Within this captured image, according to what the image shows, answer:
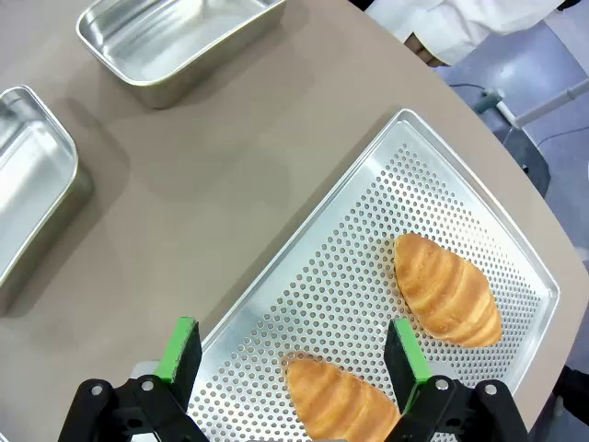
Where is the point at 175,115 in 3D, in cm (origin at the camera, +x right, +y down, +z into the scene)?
(-10.4, -9.6, 26.5)

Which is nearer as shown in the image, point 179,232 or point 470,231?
point 179,232

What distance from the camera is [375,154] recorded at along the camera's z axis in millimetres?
296

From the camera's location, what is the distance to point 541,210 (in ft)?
1.13

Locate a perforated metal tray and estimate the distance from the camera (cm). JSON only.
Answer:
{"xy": [368, 239], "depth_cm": 28.3}

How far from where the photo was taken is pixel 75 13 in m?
0.26

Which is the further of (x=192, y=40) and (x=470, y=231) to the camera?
(x=470, y=231)

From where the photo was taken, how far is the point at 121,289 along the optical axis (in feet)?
0.77

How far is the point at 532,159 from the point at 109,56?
1254 millimetres

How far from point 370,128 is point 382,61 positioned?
0.291 feet

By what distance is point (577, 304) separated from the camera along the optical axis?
0.34m

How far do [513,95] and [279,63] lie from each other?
193.0 centimetres

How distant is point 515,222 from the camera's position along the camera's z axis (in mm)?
329

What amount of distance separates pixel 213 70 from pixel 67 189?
0.17 metres

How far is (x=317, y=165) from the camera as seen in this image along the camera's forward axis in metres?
0.28

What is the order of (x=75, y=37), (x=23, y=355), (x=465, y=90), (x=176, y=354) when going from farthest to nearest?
(x=465, y=90) → (x=75, y=37) → (x=23, y=355) → (x=176, y=354)

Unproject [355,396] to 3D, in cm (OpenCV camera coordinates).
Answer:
(4.4, 12.5, 22.3)

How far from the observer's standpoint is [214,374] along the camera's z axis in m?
0.24
